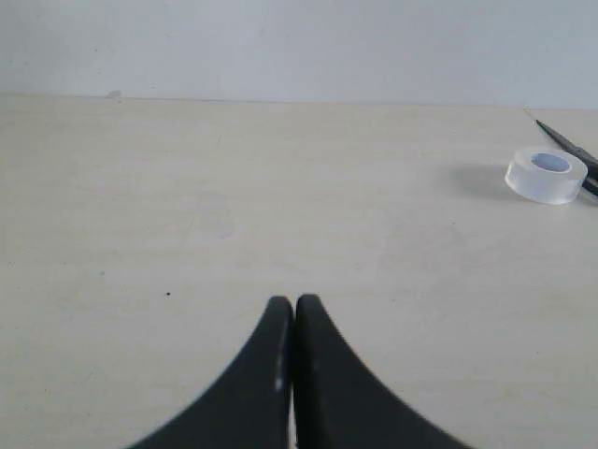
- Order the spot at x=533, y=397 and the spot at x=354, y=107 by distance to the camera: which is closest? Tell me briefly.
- The spot at x=533, y=397, by the look of it.
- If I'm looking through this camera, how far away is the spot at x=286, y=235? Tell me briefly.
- It's about 16.8 inches away.
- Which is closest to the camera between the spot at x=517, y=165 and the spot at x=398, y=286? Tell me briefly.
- Looks like the spot at x=398, y=286.
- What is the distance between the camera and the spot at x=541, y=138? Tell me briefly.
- About 24.3 inches.
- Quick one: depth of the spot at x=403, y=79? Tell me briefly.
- Depth: 26.2 inches.
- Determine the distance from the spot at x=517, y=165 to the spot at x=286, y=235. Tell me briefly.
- Looks like 10.4 inches.
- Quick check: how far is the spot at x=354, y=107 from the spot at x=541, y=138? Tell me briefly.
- Approximately 10.0 inches.
